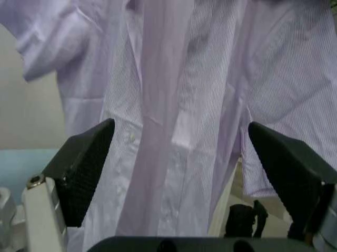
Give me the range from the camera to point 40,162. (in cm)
51.9
